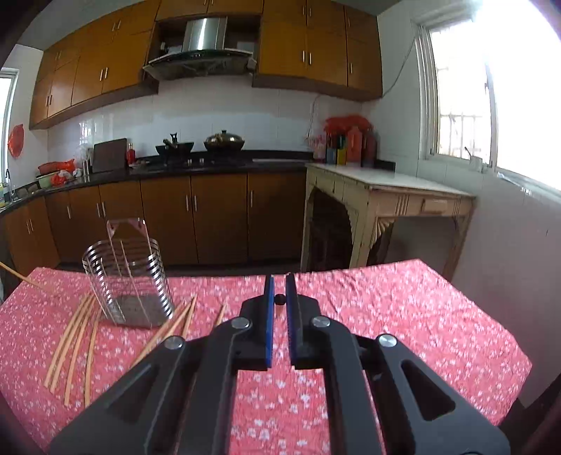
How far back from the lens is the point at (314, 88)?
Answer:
About 1.59 metres
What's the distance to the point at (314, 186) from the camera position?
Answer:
About 1.27 metres
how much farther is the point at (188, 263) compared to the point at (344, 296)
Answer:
About 1.10 metres
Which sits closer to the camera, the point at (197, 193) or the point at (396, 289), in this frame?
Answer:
The point at (396, 289)
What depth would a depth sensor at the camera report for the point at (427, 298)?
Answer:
About 0.39 metres
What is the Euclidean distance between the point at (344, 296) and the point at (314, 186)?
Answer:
About 0.94 metres
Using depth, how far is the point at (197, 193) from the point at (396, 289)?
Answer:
About 1.27 metres
